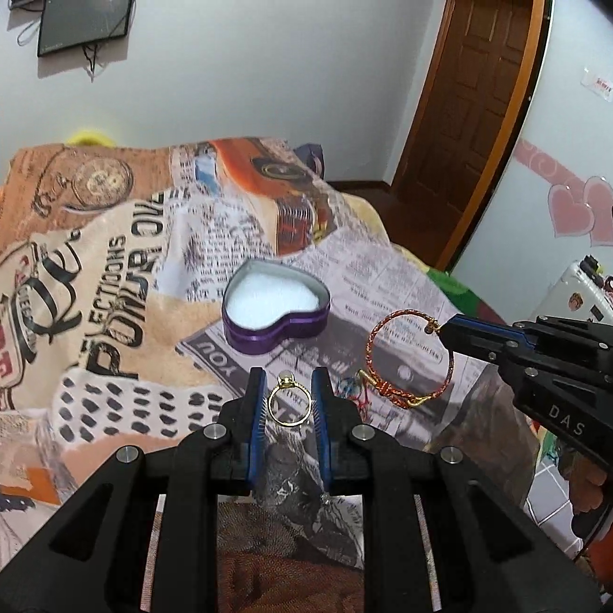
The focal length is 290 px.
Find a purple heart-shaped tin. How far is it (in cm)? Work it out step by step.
Location: (296, 324)
Edge pixels: (223, 300), (326, 321)
Size in the image = √((326 - 223)² + (321 - 300)²) = 105 px
Physical size ≈ 9.7 cm
Depth = focal length × physical size / size in the image = 290 × 9.7 / 105 = 26.8 cm
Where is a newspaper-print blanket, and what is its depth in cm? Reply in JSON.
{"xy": [95, 345], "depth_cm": 17.5}
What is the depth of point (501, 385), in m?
0.24
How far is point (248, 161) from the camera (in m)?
0.66
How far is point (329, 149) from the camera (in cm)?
168.3
